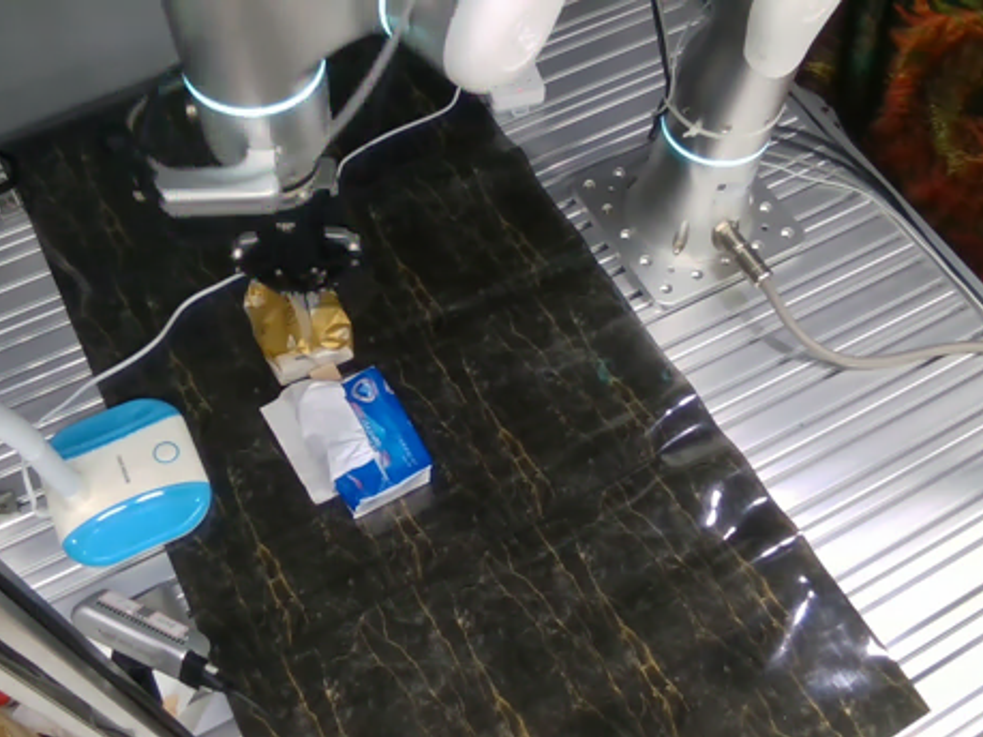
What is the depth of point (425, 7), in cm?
62.6
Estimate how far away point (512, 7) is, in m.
0.615
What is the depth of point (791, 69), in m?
0.993
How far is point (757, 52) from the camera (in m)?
0.947
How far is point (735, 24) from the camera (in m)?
0.935
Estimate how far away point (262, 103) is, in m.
0.677
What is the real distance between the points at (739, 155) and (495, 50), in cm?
53.4
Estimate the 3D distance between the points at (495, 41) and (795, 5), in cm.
40.7
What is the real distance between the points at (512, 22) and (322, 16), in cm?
12.5
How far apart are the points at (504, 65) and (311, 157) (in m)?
0.178
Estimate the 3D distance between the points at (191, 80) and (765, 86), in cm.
59.0
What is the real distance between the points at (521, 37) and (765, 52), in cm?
40.5
